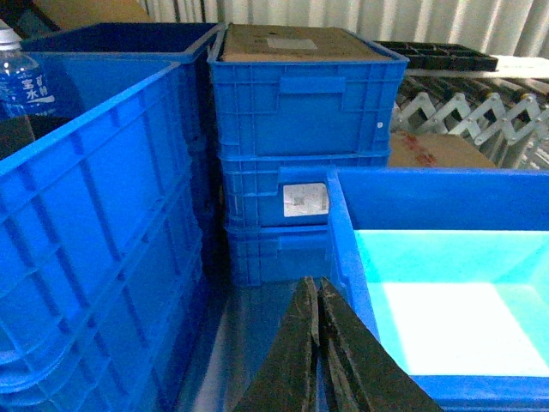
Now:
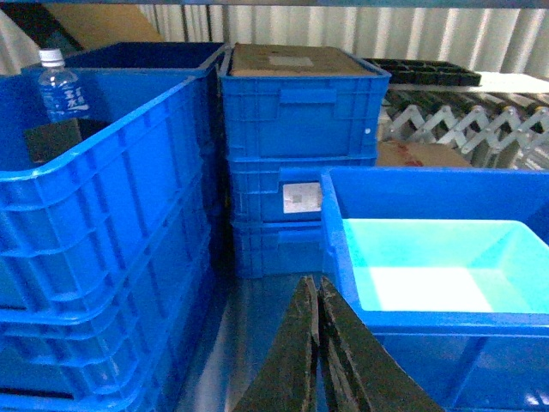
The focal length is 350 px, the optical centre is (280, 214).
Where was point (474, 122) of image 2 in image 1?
[490, 111]
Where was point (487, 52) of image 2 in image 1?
[501, 34]
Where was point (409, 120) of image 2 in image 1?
[419, 109]
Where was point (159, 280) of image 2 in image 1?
[139, 307]
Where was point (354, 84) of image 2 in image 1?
[366, 71]
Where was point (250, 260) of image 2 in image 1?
[246, 267]
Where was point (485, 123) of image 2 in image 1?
[501, 112]
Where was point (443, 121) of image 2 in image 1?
[455, 110]
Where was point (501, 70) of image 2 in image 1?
[514, 53]
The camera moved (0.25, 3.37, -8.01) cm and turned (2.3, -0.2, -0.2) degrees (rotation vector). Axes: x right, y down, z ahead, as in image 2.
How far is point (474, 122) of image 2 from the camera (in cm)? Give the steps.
Match in image 1: (490, 111)
Lens distortion: small
Without the rotation = (490, 111) rotated by (-2.3, 0.2, 0.2) degrees = (490, 127)
Disparity in x = 490 - 474 = 16 px
Pixels from centre = 490 - 280 = 210 px
Depth = (focal length * move right - pixels from centre * move ahead) / disparity = (350 * 0.25 - 210 * (-8.01)) / 16 = (87.5 - (-1682.1)) / 16 = 1769.6 / 16 = 110.6 cm
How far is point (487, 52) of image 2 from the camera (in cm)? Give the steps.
Match in image 1: (501, 34)
Lens distortion: small
Without the rotation = (501, 34) rotated by (-2.3, 0.2, 0.2) degrees = (499, 52)
Disparity in x = 499 - 487 = 12 px
Pixels from centre = 499 - 280 = 219 px
Depth = (focal length * move right - pixels from centre * move ahead) / disparity = (350 * 0.25 - 219 * (-8.01)) / 12 = (87.5 - (-1754.19)) / 12 = 1841.69 / 12 = 153.5 cm
